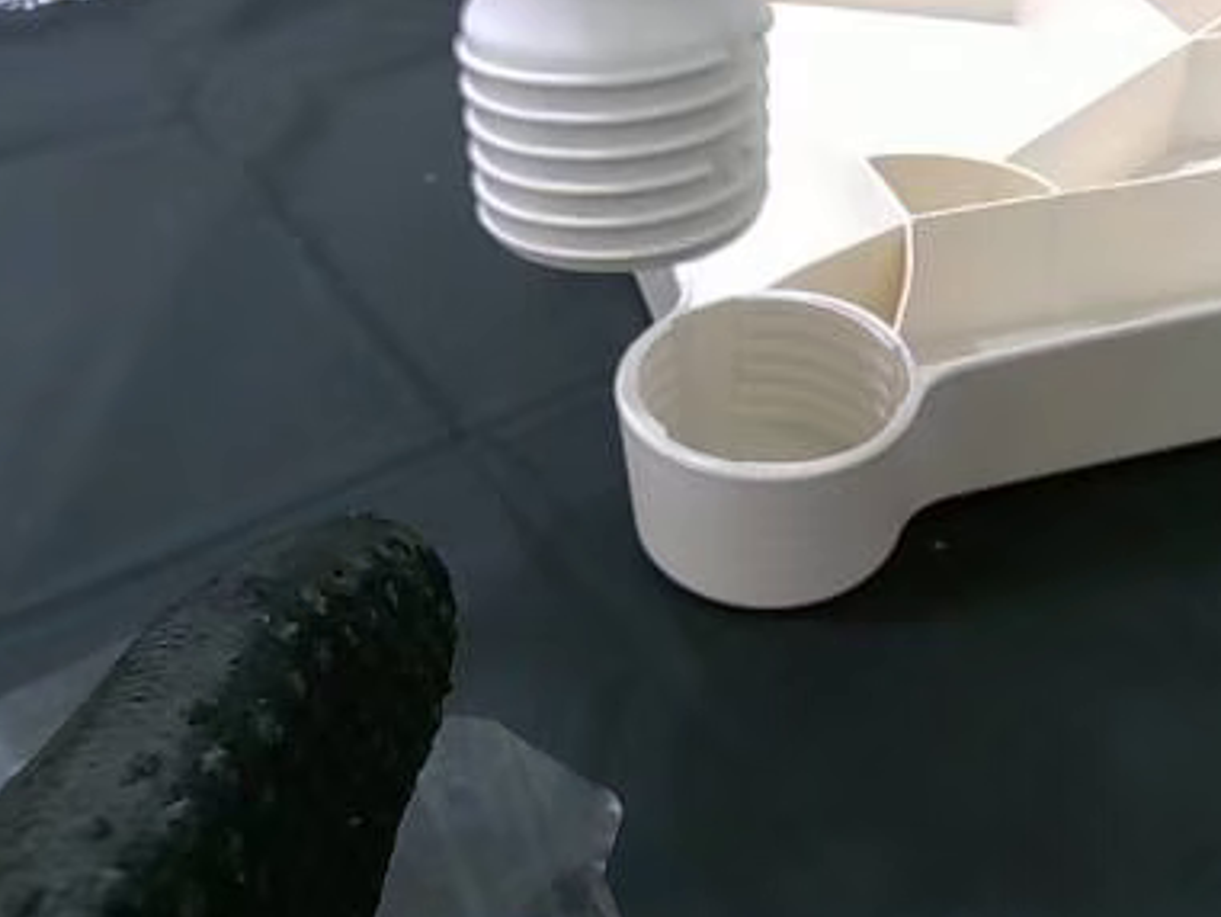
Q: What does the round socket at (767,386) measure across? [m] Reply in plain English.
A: A gripper closing on the round socket at (767,386) needs an opening of about 0.051 meters.
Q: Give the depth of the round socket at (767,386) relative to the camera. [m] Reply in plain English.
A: From the lens, the round socket at (767,386) is about 0.259 meters away.
